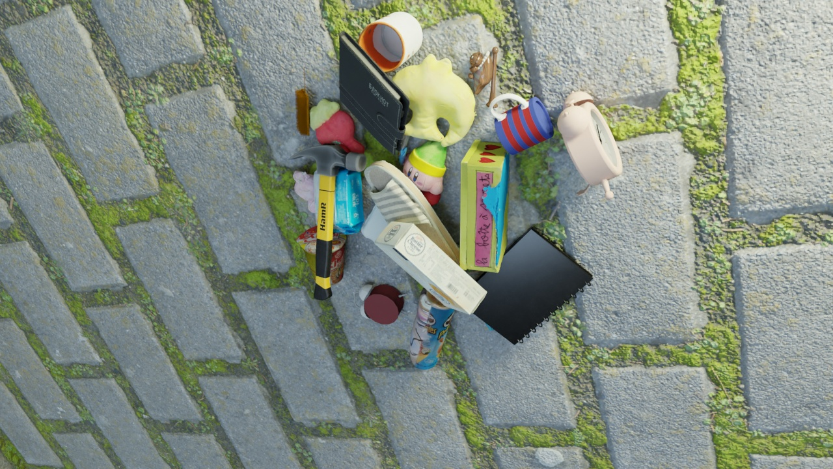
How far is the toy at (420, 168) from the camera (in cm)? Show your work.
Edge pixels: (430, 140), (431, 205)
Real span ≈ 12.3 cm
Span in the image = √((431 - 430)² + (205 - 140)²) = 65 px
Focal length ≈ 600 px
Depth = focal length · real span / span in the image = 600 · 12.3 / 65 = 113.5 cm
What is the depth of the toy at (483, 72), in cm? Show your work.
Edge pixels: (492, 47), (488, 106)
Real span ≈ 10.1 cm
Span in the image = √((492 - 488)² + (106 - 47)²) = 59 px
Depth = focal length · real span / span in the image = 600 · 10.1 / 59 = 102.7 cm
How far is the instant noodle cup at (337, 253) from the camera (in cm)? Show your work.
Edge pixels: (334, 233), (334, 284)
Real span ≈ 11.2 cm
Span in the image = 284 - 233 = 51 px
Depth = focal length · real span / span in the image = 600 · 11.2 / 51 = 131.8 cm
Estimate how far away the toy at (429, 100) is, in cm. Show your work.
Edge pixels: (433, 55), (434, 141)
Real span ≈ 15.4 cm
Span in the image = √((434 - 433)² + (141 - 55)²) = 86 px
Depth = focal length · real span / span in the image = 600 · 15.4 / 86 = 107.4 cm
